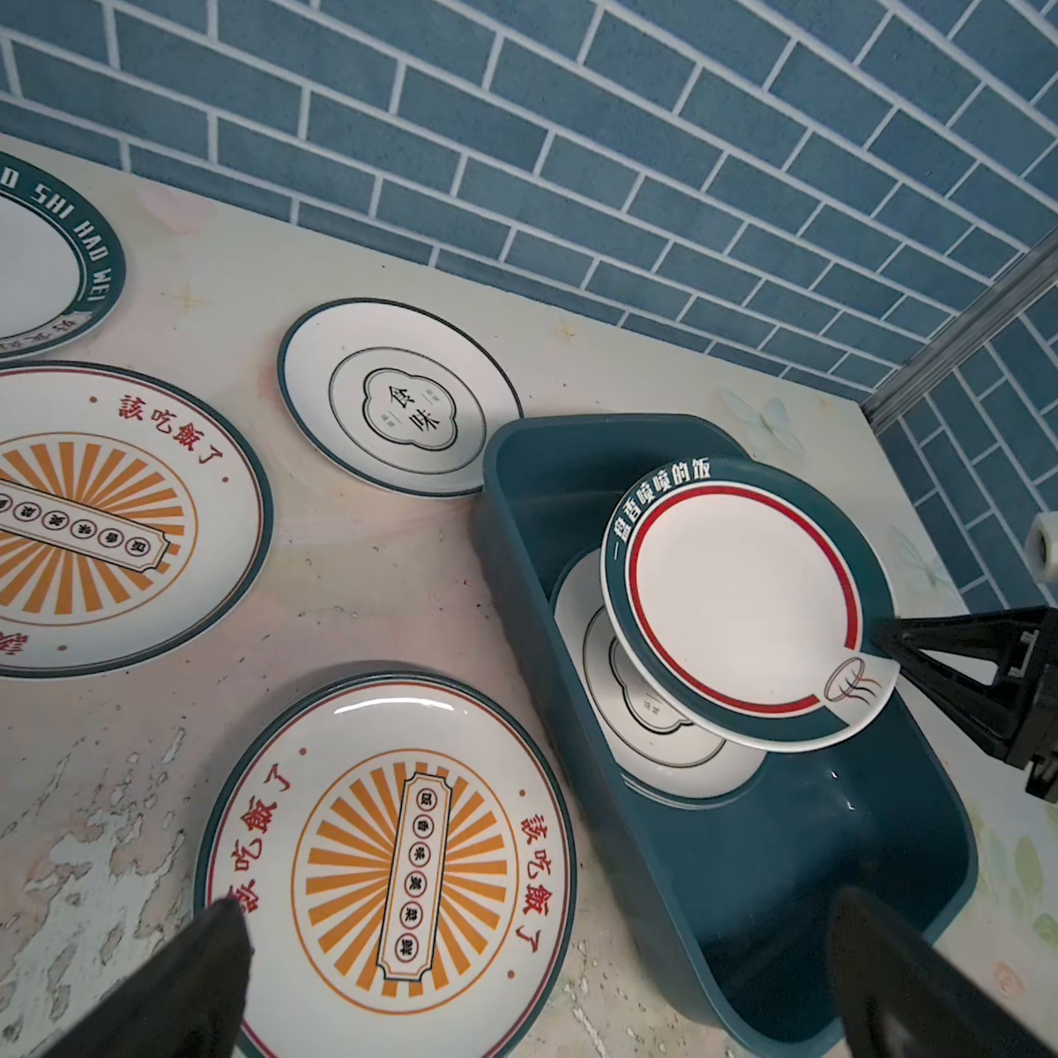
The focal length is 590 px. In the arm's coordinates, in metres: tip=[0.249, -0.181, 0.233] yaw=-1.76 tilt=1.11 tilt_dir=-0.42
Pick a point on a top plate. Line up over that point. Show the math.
Top plate: pixel (397, 394)
Where the gripper would land: (309, 980)
Offset right in the picture: about -0.010 m, after correcting for the viewing angle (in raw pixels, the point is right of the landing spot)
Offset up in the picture: about 0.347 m
Picture right, in the arm's axes = (cos(yaw), sin(yaw)) = (cos(-1.76), sin(-1.76)) = (-0.188, -0.982)
Picture up, in the arm's axes = (-sin(yaw), cos(yaw)) = (0.982, -0.188)
Move = offset right * picture right + offset up * picture up = -0.010 * (-0.188, -0.982) + 0.347 * (0.982, -0.188) = (0.343, -0.055) m
Goal = tip + move = (0.249, -0.181) + (0.343, -0.055) = (0.592, -0.236) m
Length of the move = sqrt(0.343^2 + (-0.055)^2) = 0.347 m
Lined up before moving (within 0.02 m)? 0.347 >= 0.02, so no
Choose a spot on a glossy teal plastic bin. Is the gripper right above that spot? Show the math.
Glossy teal plastic bin: pixel (726, 875)
Where the gripper would land: (309, 980)
Offset right in the picture: about 0.239 m
Offset up in the picture: about 0.053 m
Picture right, in the arm's axes = (cos(yaw), sin(yaw)) = (cos(-1.76), sin(-1.76)) = (-0.188, -0.982)
Picture up, in the arm's axes = (-sin(yaw), cos(yaw)) = (0.982, -0.188)
Move = offset right * picture right + offset up * picture up = 0.239 * (-0.188, -0.982) + 0.053 * (0.982, -0.188) = (0.007, -0.245) m
Goal = tip + move = (0.249, -0.181) + (0.007, -0.245) = (0.256, -0.426) m
Length of the move = sqrt(0.007^2 + (-0.245)^2) = 0.245 m
Lined up (within 0.02 m)? 0.245 >= 0.02, so no
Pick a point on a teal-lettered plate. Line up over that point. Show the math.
Teal-lettered plate: pixel (744, 582)
Where the gripper would land: (309, 980)
Offset right in the picture: about 0.198 m
Offset up in the picture: about 0.187 m
Picture right, in the arm's axes = (cos(yaw), sin(yaw)) = (cos(-1.76), sin(-1.76)) = (-0.188, -0.982)
Picture up, in the arm's axes = (-sin(yaw), cos(yaw)) = (0.982, -0.188)
Move = offset right * picture right + offset up * picture up = 0.198 * (-0.188, -0.982) + 0.187 * (0.982, -0.188) = (0.146, -0.230) m
Goal = tip + move = (0.249, -0.181) + (0.146, -0.230) = (0.395, -0.411) m
Length of the move = sqrt(0.146^2 + (-0.230)^2) = 0.272 m
Lined up before moving (within 0.02 m)? 0.272 >= 0.02, so no
